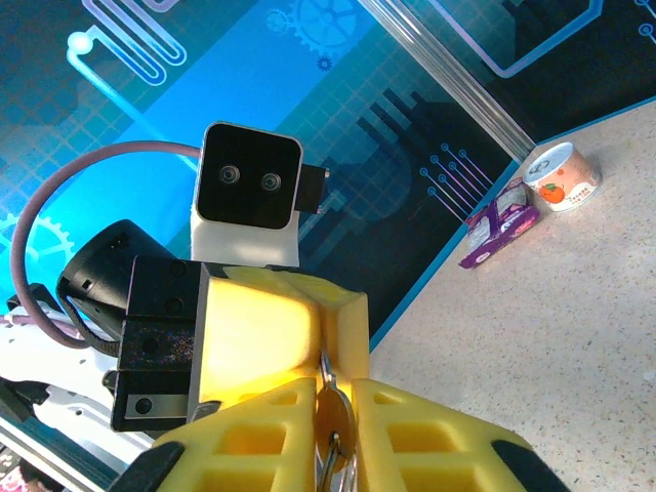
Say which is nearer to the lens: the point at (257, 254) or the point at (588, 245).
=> The point at (257, 254).
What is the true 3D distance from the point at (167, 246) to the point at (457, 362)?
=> 52.9 cm.
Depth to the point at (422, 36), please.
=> 80.3 cm.
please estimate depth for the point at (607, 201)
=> 48.6 cm.
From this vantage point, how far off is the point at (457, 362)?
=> 49.6 cm.
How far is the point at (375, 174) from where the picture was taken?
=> 81.0 cm.
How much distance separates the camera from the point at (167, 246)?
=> 72.7 cm.
